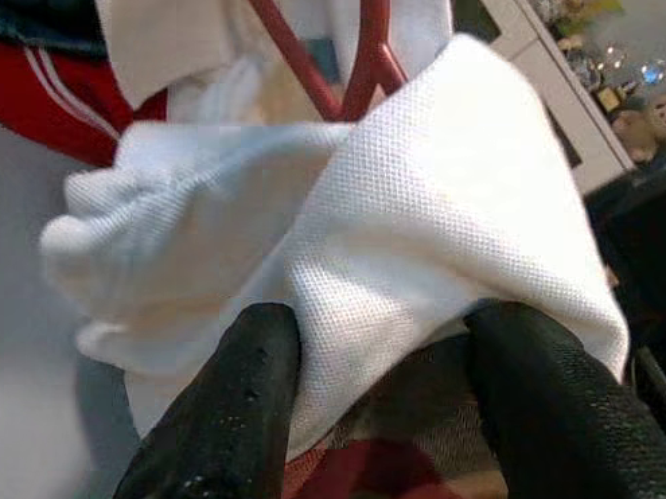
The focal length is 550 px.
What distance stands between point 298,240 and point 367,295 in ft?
0.050

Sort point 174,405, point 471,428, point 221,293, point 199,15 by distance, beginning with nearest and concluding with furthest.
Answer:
point 174,405 → point 471,428 → point 221,293 → point 199,15

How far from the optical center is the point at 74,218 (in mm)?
138

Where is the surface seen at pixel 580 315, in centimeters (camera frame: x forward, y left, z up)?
(8.8, -4.1, -1.1)

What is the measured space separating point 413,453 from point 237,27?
0.162 meters

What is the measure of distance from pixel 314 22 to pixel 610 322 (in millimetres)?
115

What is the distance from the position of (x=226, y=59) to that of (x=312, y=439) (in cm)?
16.3

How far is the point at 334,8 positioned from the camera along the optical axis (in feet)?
0.478

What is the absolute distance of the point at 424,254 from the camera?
87 mm

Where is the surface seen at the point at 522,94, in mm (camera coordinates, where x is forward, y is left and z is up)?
(100, -35, 29)

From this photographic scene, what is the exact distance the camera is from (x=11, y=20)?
0.242 meters

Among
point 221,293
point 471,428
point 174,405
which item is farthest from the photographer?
point 221,293

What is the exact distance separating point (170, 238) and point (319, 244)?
0.050 metres

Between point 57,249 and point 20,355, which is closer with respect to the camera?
point 57,249

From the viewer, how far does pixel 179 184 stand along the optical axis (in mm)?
121

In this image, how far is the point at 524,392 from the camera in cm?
7.4

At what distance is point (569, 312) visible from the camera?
8.8 cm

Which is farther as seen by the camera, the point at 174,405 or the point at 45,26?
the point at 45,26

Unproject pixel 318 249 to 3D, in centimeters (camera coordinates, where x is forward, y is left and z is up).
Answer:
(9.0, 0.2, 0.0)

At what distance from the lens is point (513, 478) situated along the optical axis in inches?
2.97

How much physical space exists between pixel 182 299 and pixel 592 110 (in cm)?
124.5

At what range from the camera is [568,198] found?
95mm

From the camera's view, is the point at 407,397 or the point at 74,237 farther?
the point at 74,237
